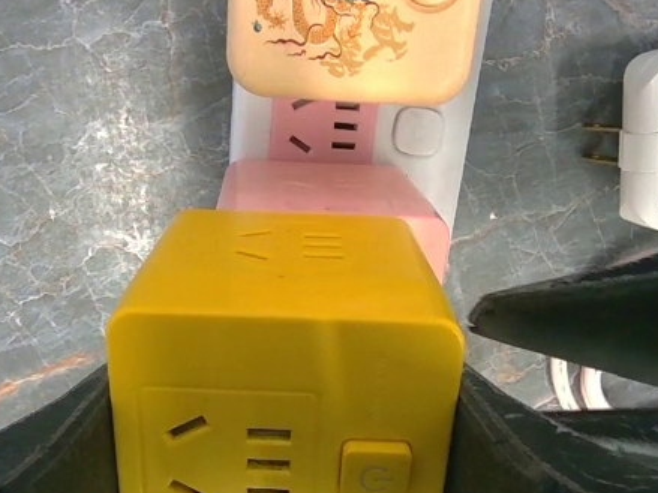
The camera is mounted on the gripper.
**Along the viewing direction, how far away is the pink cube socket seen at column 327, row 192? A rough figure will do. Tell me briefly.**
It's about 18 centimetres away.

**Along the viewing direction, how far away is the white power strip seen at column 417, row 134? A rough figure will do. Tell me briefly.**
It's about 21 centimetres away.

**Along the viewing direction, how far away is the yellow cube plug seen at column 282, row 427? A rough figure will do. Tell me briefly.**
It's about 11 centimetres away.

